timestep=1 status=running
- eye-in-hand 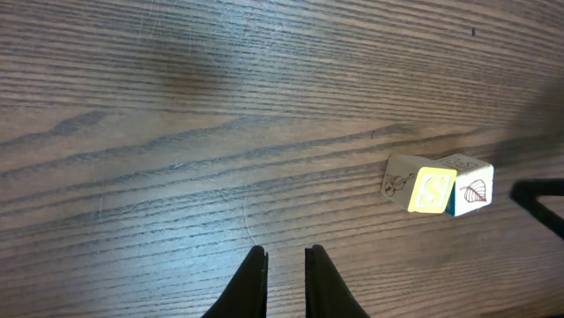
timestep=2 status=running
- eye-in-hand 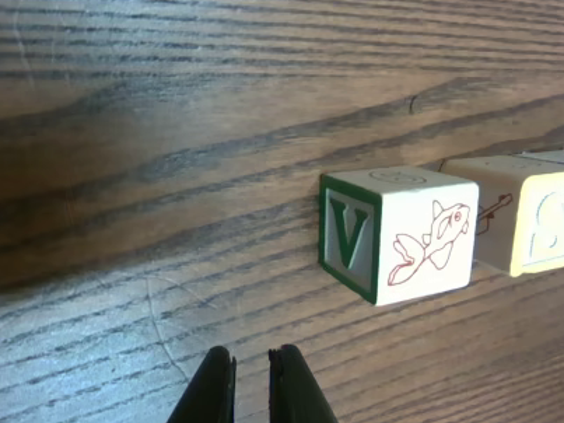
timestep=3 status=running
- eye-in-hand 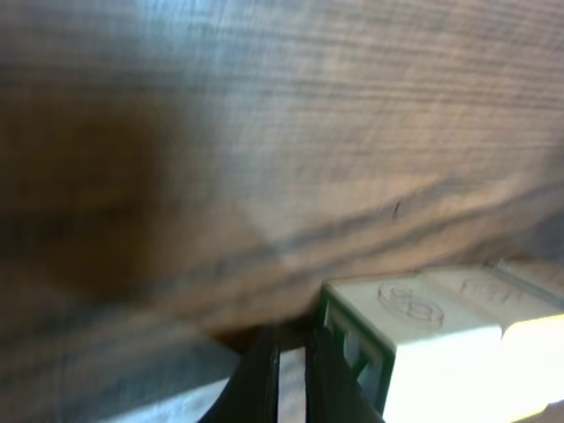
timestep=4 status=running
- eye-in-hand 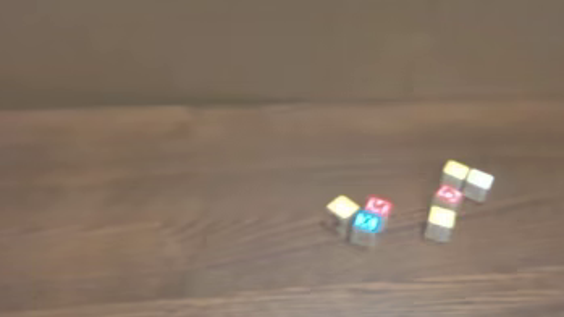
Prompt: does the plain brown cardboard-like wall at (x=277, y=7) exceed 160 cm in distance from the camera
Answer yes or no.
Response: No

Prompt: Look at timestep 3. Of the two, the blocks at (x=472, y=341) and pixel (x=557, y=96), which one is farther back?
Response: Comparing how far the blocks at (x=472, y=341) and pixel (x=557, y=96) are from the camera, the farther is pixel (x=557, y=96).

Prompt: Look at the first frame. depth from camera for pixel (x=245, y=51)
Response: The range from the camera to pixel (x=245, y=51) is 16 cm.

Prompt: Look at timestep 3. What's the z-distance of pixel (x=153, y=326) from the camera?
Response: Pixel (x=153, y=326) is at a depth of 8 cm.

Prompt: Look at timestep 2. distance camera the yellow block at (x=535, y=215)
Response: The depth of the yellow block at (x=535, y=215) is 13 cm.

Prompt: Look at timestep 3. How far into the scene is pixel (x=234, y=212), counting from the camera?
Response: The scene depth at pixel (x=234, y=212) is 8 cm.

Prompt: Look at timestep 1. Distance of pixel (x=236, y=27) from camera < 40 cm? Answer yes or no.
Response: Yes

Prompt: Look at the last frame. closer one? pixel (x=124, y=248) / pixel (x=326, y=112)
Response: The nearer to the camera, of pixel (x=124, y=248) and pixel (x=326, y=112), is pixel (x=124, y=248).

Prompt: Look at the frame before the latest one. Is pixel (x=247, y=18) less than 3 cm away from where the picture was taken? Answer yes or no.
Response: No

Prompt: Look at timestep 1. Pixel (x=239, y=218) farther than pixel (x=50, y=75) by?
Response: Subtracting the depth of pixel (x=50, y=75) from that of pixel (x=239, y=218) gives 5 cm.

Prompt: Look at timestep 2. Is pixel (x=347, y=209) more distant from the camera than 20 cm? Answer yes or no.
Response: No

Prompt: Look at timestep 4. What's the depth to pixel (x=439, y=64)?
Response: Seen from the camera, pixel (x=439, y=64) lies at a depth of 87 cm.

